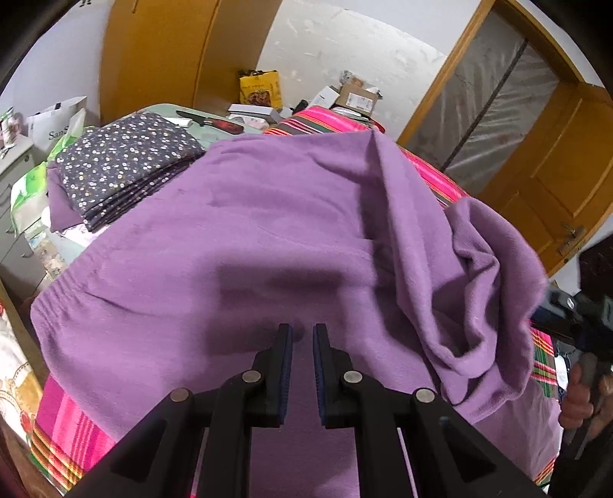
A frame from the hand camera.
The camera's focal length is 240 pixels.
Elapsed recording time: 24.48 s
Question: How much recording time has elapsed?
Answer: 24.48 seconds

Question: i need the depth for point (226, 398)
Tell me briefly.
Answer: About 0.065 m from the camera.

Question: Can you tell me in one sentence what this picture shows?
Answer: A black two-fingered gripper faces a purple cloth spread over a colourful striped cover, with folded dark patterned fabric to the left, assorted items behind, and a hand holding a black device at the right.

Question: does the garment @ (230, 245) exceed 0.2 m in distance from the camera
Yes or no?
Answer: no

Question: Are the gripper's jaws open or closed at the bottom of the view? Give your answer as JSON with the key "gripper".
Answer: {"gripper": "open"}

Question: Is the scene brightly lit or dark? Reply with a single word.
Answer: Bright

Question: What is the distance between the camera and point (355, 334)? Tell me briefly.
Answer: About 0.137 m.

